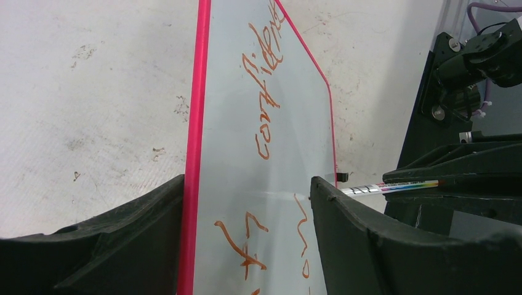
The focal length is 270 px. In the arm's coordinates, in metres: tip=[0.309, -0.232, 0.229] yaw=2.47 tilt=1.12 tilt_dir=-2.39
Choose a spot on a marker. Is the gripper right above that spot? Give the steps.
Marker: at (381, 187)
Going straight down, the gripper lands at: (244, 183)
Gap right in the image: about 0.152 m
Gap up in the image: about 0.005 m
Image right, in the arm's axes = (cos(yaw), sin(yaw)) = (cos(2.47), sin(2.47)) = (-0.783, 0.622)
Image up, in the arm's axes = (-sin(yaw), cos(yaw)) = (-0.622, -0.783)
Move = gap right * image right + gap up * image up = 0.152 * (-0.783, 0.622) + 0.005 * (-0.622, -0.783) = (-0.122, 0.091) m
Goal = tip + move = (0.309, -0.232) + (-0.122, 0.091) = (0.187, -0.141) m
Distance to move = sqrt((-0.122)^2 + 0.091^2) = 0.152 m
Lined up (within 0.02 m)? 0.152 >= 0.02, so no
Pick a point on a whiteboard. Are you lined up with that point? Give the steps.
Whiteboard: at (260, 149)
Going straight down, the gripper lands at: (244, 183)
Gap right in the image: about 0.014 m
Gap up in the image: about 0.025 m
Image right, in the arm's axes = (cos(yaw), sin(yaw)) = (cos(2.47), sin(2.47)) = (-0.783, 0.622)
Image up, in the arm's axes = (-sin(yaw), cos(yaw)) = (-0.622, -0.783)
Move = gap right * image right + gap up * image up = 0.014 * (-0.783, 0.622) + 0.025 * (-0.622, -0.783) = (-0.027, -0.011) m
Goal = tip + move = (0.309, -0.232) + (-0.027, -0.011) = (0.282, -0.243) m
Distance to move = sqrt((-0.027)^2 + (-0.011)^2) = 0.029 m
Lined up (within 0.02 m)? 0.029 >= 0.02, so no
